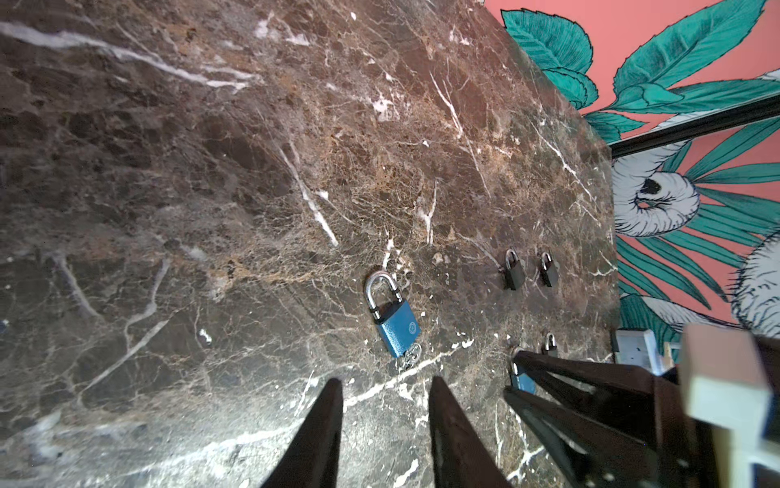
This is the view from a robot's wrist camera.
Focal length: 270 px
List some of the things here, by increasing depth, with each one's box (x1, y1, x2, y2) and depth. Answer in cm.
- blue padlock: [365, 270, 420, 358], 24.8 cm
- black padlock: [505, 248, 526, 290], 37.4 cm
- black padlock: [541, 252, 559, 287], 43.3 cm

